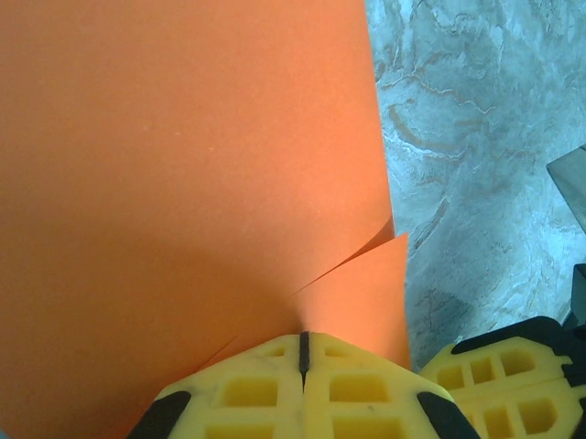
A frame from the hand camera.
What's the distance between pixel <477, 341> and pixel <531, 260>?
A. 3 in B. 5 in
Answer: B
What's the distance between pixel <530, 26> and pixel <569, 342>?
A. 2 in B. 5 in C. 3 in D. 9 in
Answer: B
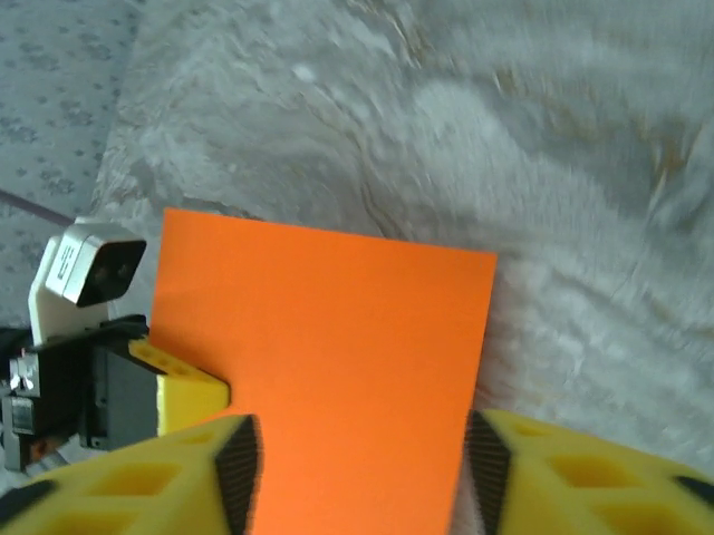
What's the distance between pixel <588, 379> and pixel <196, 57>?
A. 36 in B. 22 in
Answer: B
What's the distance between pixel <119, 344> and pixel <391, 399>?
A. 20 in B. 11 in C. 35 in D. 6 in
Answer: D
